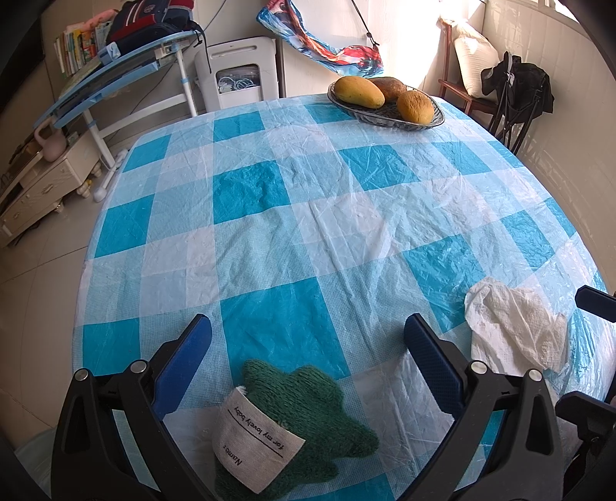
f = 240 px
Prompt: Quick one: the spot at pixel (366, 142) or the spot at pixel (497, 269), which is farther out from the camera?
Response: spot at pixel (366, 142)

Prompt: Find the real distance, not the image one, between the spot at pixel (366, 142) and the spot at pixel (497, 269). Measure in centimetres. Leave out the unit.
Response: 15.9

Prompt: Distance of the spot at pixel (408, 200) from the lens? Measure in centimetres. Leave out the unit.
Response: 16.2

